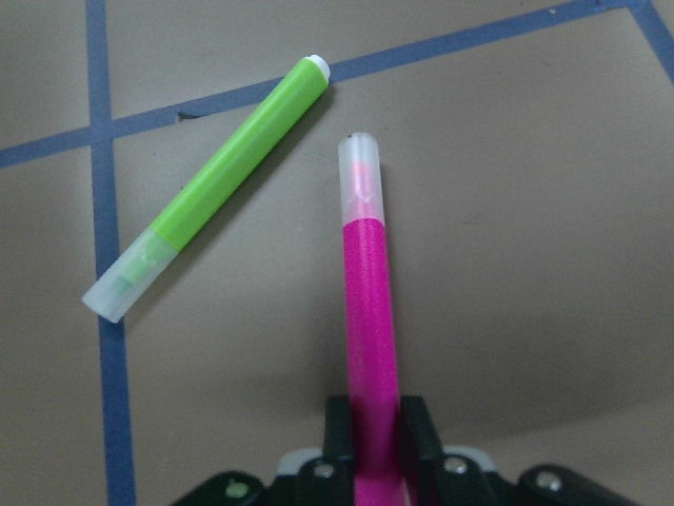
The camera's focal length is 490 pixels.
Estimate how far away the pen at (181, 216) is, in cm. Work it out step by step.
Physical size: about 13.2 cm
Edges: (96, 312), (323, 60)
Apparent size = sqrt((323 - 96)^2 + (312 - 60)^2) = 339 px
Depth = focal length * physical size / apparent size = 490 * 13.2 / 339 = 19.1 cm
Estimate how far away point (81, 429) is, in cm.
17.7
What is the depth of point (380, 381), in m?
0.148
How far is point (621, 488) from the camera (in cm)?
15.0
